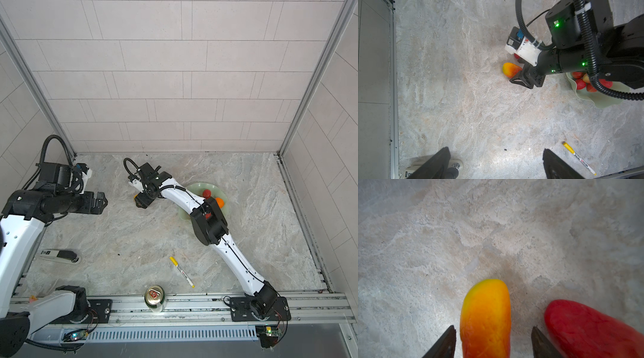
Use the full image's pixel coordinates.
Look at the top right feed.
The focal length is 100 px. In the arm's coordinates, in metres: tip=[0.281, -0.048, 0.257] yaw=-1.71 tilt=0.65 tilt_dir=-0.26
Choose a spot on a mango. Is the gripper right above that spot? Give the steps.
Mango: pixel (510, 70)
Spot straight below the gripper: (489, 123)
Offset right in the image ≈ 0.072 m
Offset up in the image ≈ 0.167 m
Image right, in the arm's axes = (cos(yaw), sin(yaw)) = (cos(-1.71), sin(-1.71)) = (-0.139, -0.990)
Image up, in the arm's axes = (-sin(yaw), cos(yaw)) = (0.990, -0.139)
Move = offset right * image right + offset up * image up = 0.072 * (-0.139, -0.990) + 0.167 * (0.990, -0.139) = (0.155, -0.094) m
Goal = tip + move = (0.281, -0.048) + (0.155, -0.094) = (0.436, -0.142) m
Length of the move = sqrt(0.155^2 + (-0.094)^2) = 0.181 m
Lined up (within 0.02 m)? 0.181 >= 0.02, so no
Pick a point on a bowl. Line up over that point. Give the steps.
Bowl: pixel (582, 95)
Spot straight below the gripper: (489, 123)
Offset right in the image ≈ 0.352 m
Offset up in the image ≈ 0.089 m
Image right, in the arm's axes = (cos(yaw), sin(yaw)) = (cos(-1.71), sin(-1.71)) = (-0.139, -0.990)
Image up, in the arm's axes = (-sin(yaw), cos(yaw)) = (0.990, -0.139)
Move = offset right * image right + offset up * image up = 0.352 * (-0.139, -0.990) + 0.089 * (0.990, -0.139) = (0.039, -0.361) m
Goal = tip + move = (0.281, -0.048) + (0.039, -0.361) = (0.320, -0.409) m
Length of the move = sqrt(0.039^2 + (-0.361)^2) = 0.363 m
Already lined up (within 0.02 m)? 0.363 >= 0.02, so no
